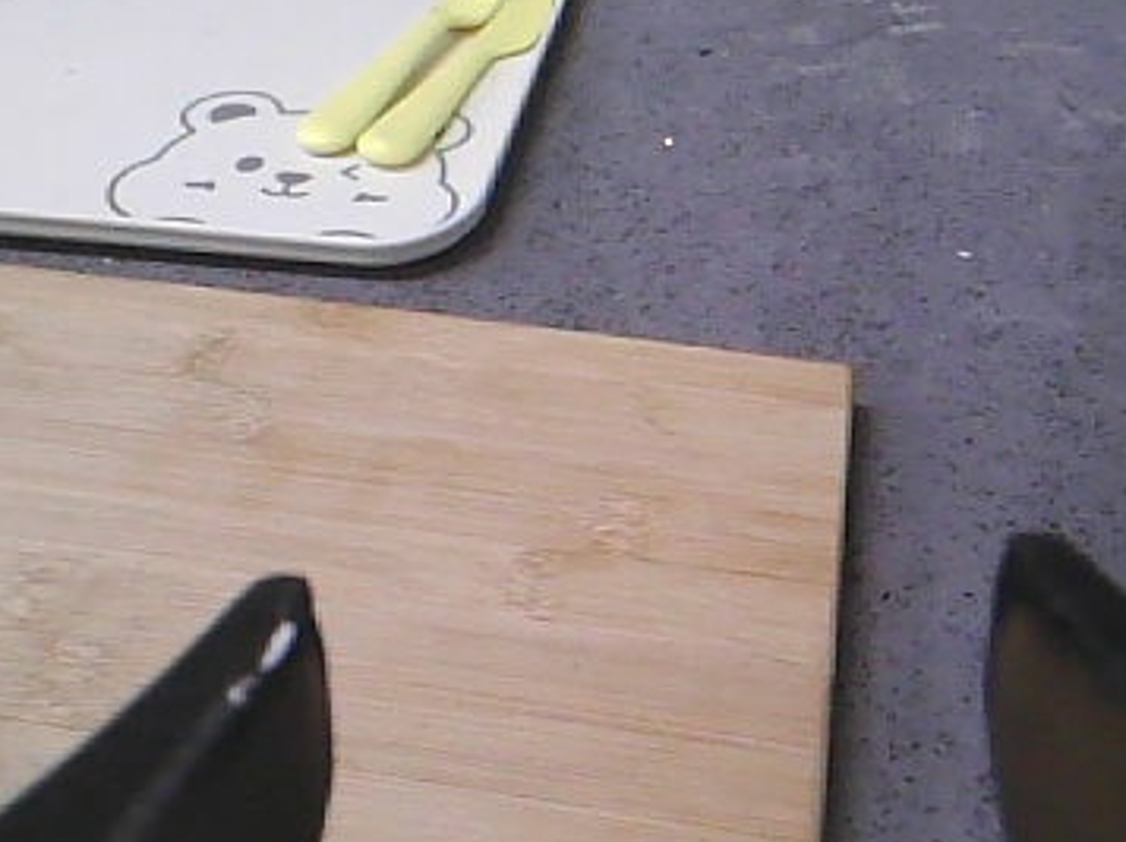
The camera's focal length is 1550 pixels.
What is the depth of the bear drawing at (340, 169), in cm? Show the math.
Actual size ≈ 10.0 cm
Endpoints: (156, 151), (445, 180)
Size in pixels = √((445 − 156)² + (180 − 151)²) = 290 px
Depth = focal length × actual size ÷ size in pixels = 1550 × 10.0 ÷ 290 = 53.4 cm
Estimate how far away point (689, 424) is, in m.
0.398
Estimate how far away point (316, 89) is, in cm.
57.6
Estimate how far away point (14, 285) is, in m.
0.442
